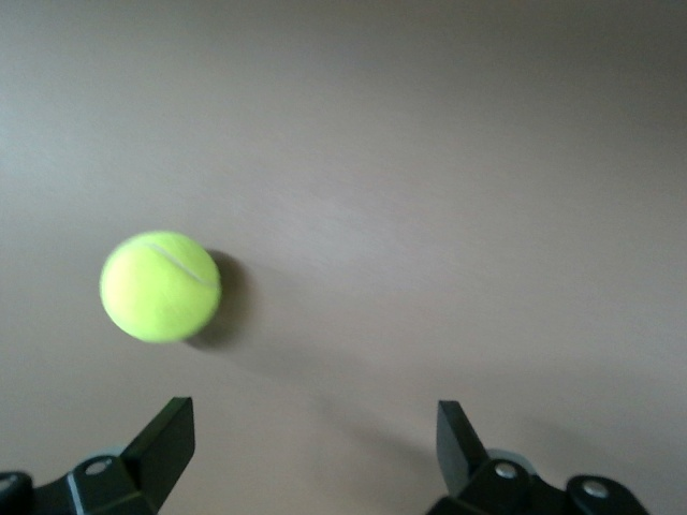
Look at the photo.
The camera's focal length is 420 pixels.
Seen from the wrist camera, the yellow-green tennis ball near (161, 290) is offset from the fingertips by 9 centimeters to the left.
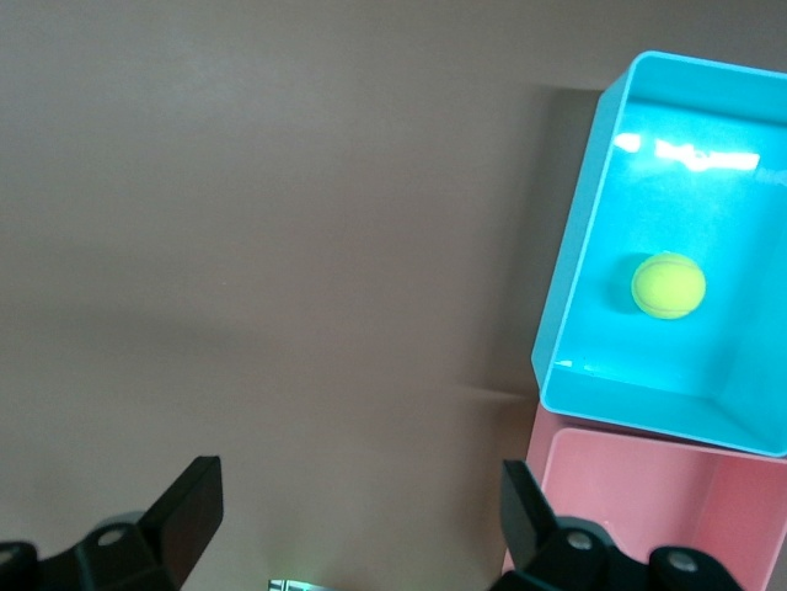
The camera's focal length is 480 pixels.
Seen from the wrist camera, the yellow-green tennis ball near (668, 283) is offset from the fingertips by 28 centimeters to the right.
